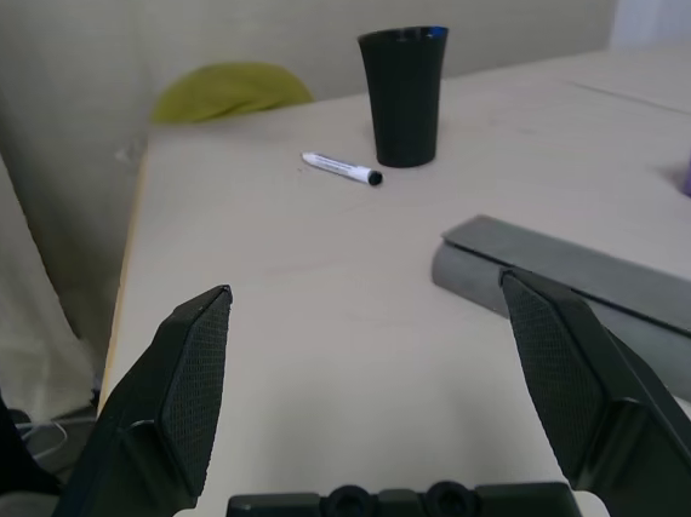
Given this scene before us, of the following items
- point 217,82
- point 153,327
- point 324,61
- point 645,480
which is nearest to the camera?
point 645,480

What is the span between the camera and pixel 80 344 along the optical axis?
4.178 ft

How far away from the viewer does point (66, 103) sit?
104.6 cm

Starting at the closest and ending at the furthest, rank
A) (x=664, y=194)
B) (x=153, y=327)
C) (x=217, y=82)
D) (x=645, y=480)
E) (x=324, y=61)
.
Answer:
(x=645, y=480) → (x=153, y=327) → (x=664, y=194) → (x=217, y=82) → (x=324, y=61)

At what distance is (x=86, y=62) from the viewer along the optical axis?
3.342 feet

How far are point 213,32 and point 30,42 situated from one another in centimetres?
37.4

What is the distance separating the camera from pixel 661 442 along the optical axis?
0.071 m

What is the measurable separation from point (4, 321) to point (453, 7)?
4.486 feet

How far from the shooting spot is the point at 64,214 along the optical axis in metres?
1.168

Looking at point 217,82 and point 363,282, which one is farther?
point 217,82

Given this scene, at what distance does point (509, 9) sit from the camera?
1262mm

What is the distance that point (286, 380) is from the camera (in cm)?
24.6

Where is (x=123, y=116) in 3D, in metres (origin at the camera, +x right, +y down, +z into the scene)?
(-0.517, -0.330, 1.097)

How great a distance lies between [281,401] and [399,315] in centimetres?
8.9

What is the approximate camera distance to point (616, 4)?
1.357 metres

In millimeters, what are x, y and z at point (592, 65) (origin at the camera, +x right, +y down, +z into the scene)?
(393, -307, 770)

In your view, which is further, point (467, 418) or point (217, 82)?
point (217, 82)

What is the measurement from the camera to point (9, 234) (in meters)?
1.030

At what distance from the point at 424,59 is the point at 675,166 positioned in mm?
240

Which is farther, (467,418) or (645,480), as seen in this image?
(467,418)

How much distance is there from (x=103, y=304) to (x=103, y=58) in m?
0.646

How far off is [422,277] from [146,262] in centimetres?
21.6

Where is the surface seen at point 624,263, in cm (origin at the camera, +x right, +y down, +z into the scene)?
(14.9, 0.3, 25.5)
